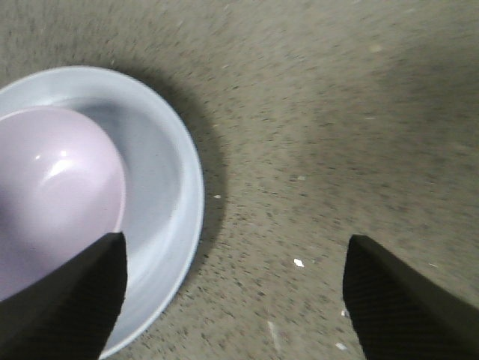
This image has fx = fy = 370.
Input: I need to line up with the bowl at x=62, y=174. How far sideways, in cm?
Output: 13.9 cm left
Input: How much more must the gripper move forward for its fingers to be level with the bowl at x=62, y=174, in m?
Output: 0.174 m
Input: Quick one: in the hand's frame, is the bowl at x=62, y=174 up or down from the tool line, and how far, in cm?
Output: 4.0 cm down
